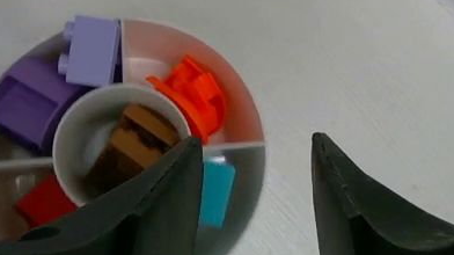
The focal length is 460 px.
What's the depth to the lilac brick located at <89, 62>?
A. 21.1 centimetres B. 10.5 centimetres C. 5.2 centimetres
A
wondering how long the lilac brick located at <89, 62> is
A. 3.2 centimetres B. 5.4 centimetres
A
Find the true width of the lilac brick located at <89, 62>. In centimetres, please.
2.1 centimetres
